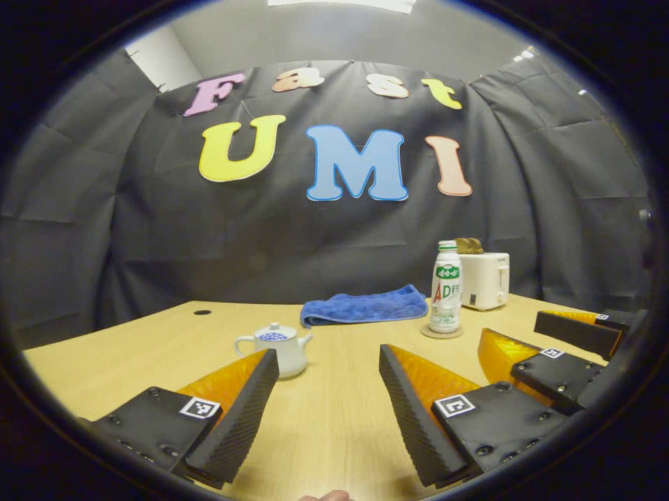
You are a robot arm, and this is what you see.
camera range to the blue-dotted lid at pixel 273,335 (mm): 282
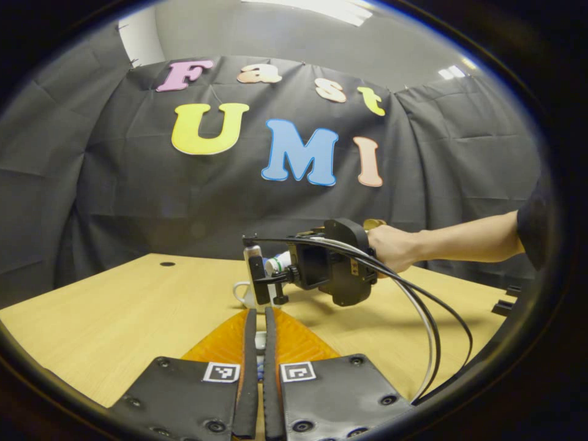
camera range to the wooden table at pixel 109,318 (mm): 181
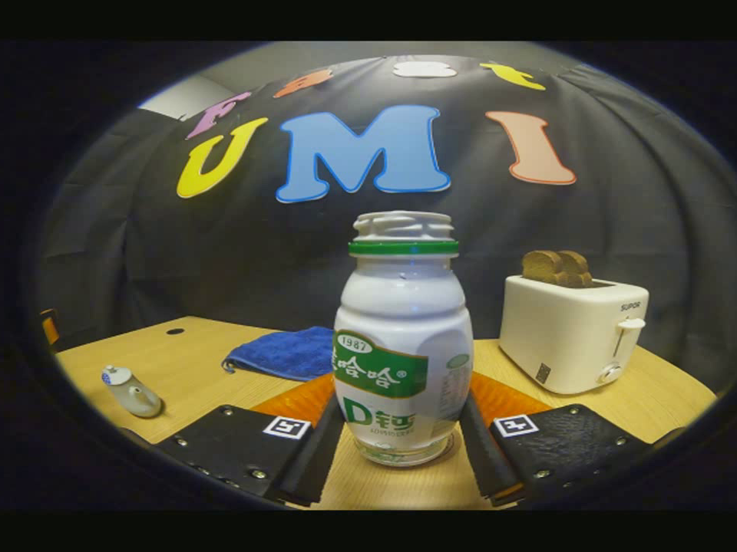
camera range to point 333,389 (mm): 112
